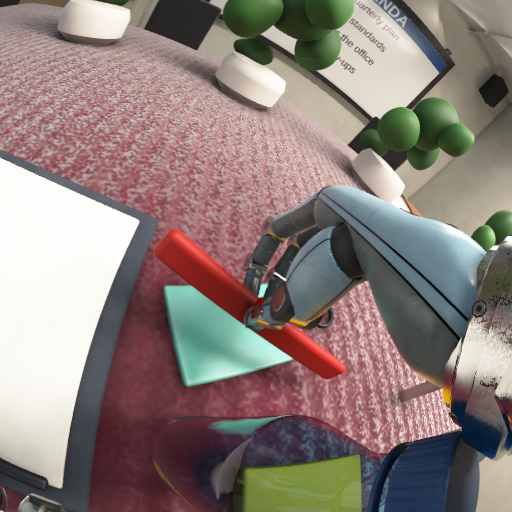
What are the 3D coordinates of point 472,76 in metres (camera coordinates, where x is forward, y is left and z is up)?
(2.073, -3.120, 2.586)

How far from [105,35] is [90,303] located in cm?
83.0

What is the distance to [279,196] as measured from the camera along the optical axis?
48.8cm

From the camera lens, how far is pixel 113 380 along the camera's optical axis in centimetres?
16.8

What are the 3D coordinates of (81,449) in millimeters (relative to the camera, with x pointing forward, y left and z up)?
(113, 123, -136)

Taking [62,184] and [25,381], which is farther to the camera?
[62,184]

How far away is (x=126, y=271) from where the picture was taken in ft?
0.716

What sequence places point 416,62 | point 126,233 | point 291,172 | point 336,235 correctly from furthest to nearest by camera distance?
point 416,62 > point 291,172 > point 126,233 > point 336,235

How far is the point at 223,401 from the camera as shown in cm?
21.0

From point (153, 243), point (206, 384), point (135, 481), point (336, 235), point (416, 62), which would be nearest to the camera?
point (336, 235)

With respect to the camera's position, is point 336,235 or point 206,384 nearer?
point 336,235

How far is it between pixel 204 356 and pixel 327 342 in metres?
0.186

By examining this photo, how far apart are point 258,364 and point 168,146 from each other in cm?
35.7

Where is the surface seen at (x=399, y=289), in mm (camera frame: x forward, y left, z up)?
(62, -39, -9)

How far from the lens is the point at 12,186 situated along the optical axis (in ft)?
0.569

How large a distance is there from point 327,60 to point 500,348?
974 mm

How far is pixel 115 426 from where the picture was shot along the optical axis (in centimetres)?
14.7

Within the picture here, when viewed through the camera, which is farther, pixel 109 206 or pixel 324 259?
pixel 109 206

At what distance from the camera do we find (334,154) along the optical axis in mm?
1001

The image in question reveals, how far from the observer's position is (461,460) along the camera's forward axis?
34 mm

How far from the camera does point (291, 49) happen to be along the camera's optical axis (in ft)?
7.268

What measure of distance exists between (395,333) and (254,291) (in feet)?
0.445

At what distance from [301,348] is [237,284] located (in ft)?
0.287
